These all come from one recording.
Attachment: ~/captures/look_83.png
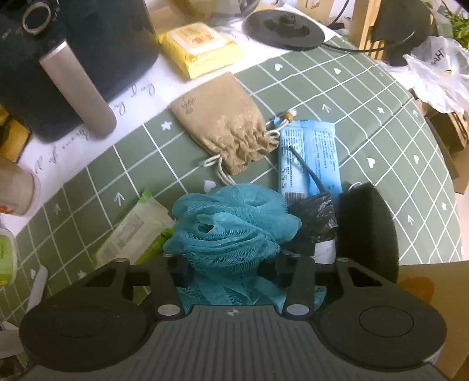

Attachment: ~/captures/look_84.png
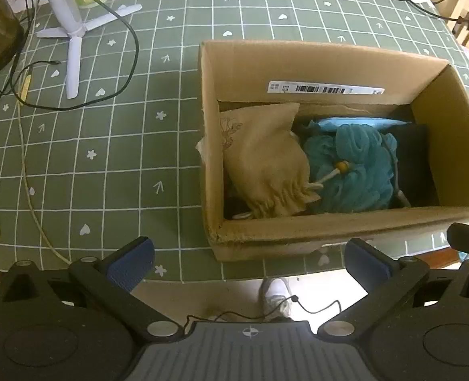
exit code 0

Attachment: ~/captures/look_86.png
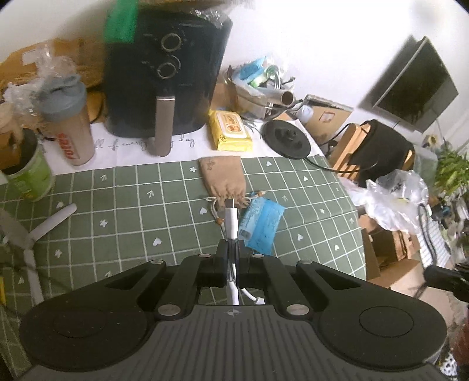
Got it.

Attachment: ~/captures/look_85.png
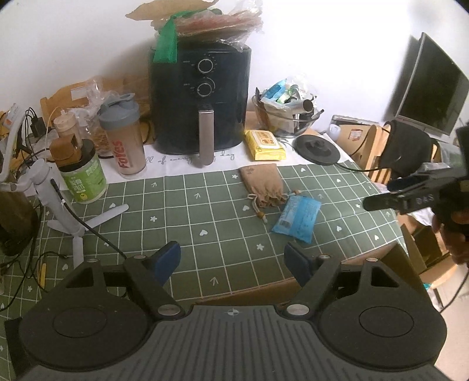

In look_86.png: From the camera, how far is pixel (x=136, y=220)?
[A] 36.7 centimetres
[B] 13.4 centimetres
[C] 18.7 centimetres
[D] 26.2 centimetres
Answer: A
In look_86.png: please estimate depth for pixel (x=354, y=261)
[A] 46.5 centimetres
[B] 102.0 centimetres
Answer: A
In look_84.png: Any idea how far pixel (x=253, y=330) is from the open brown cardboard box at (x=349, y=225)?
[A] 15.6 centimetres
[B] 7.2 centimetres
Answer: A
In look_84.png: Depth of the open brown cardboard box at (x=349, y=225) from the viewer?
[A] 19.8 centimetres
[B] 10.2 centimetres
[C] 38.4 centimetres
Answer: A
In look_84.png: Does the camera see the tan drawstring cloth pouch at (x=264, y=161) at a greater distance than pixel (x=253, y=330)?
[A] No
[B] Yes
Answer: B
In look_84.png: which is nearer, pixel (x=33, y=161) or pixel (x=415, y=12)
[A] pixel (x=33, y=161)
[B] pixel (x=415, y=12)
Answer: A
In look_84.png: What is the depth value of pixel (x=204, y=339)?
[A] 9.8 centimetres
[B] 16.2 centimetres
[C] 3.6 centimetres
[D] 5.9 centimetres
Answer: D
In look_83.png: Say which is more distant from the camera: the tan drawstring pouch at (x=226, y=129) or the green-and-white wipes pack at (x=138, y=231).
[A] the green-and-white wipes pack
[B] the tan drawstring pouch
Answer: B
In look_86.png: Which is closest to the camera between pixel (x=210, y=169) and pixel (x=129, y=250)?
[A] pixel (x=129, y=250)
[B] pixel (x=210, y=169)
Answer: A
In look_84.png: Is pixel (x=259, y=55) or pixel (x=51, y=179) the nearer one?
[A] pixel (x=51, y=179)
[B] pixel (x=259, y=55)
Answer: B
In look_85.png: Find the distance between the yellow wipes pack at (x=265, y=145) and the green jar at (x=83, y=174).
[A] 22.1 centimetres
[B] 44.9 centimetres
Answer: B
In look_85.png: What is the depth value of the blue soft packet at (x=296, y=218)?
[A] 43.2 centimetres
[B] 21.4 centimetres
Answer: A
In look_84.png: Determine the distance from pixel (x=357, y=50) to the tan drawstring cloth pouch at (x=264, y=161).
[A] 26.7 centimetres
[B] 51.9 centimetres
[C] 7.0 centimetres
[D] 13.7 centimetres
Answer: D
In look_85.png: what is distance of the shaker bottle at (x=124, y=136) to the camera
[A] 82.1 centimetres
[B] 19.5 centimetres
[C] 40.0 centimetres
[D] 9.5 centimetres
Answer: C
